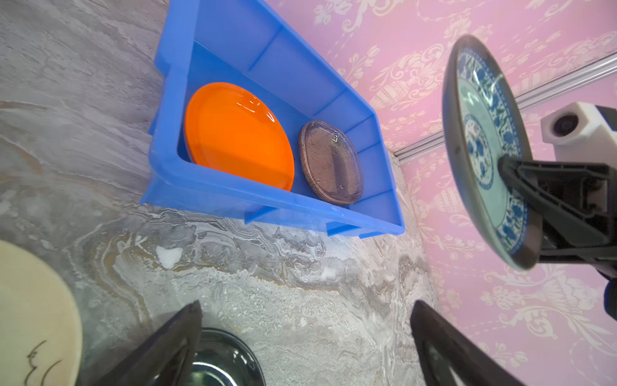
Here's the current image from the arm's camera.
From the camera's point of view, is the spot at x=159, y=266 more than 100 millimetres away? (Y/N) Y.
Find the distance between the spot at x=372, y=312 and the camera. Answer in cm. Maybe 39.0 centimetres.
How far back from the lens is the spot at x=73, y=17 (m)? 0.199 metres.
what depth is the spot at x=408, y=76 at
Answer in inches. About 20.2 inches from the camera.
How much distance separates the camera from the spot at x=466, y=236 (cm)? Roughly 68.3 centimetres from the viewpoint.
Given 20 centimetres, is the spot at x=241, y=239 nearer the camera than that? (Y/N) N.
